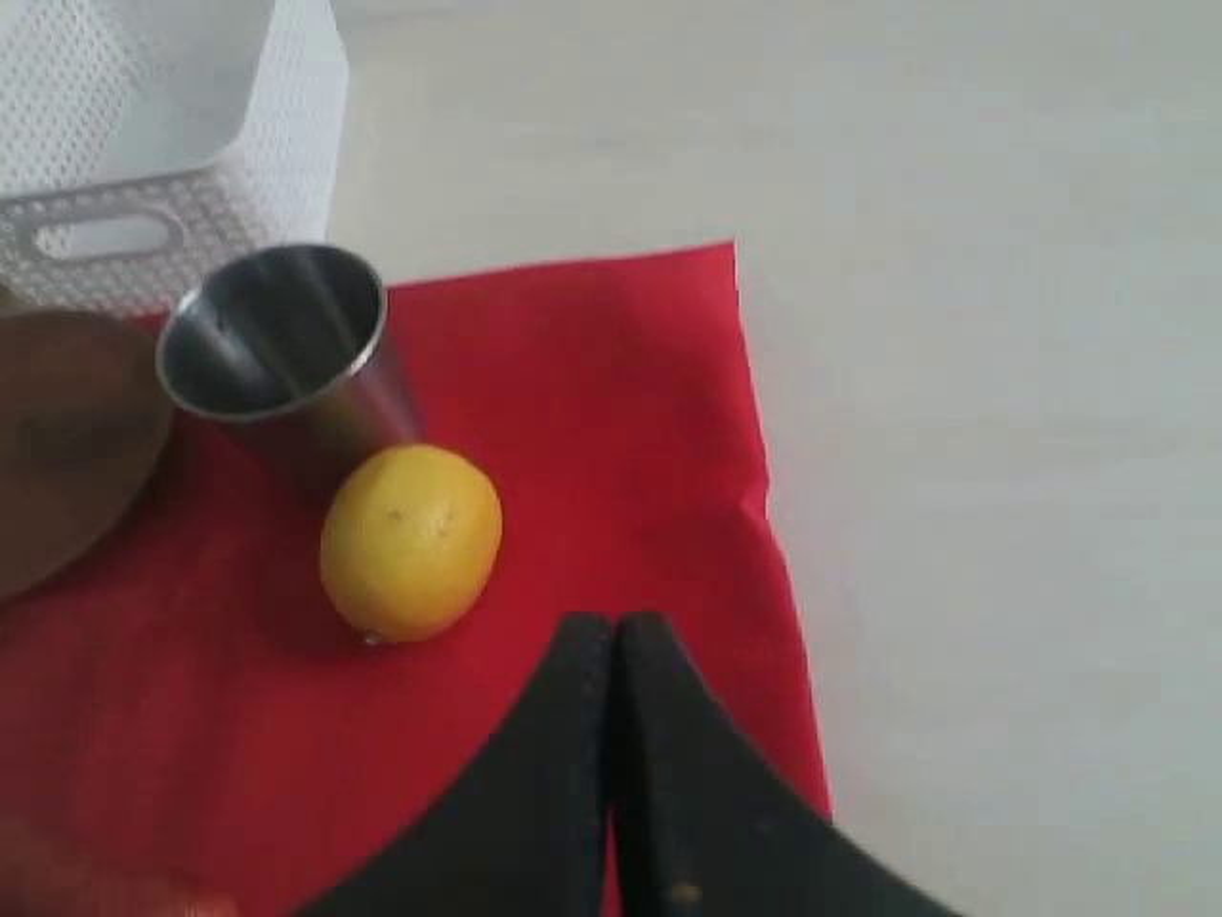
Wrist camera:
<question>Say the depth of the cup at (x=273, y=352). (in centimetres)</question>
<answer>~35.8 cm</answer>
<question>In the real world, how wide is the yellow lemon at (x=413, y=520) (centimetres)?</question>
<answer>~5.5 cm</answer>
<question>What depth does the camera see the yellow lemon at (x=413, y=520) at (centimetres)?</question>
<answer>~28.9 cm</answer>
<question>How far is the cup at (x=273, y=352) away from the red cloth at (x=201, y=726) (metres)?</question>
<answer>~0.135 m</answer>
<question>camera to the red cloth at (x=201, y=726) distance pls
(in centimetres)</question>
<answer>~31.5 cm</answer>
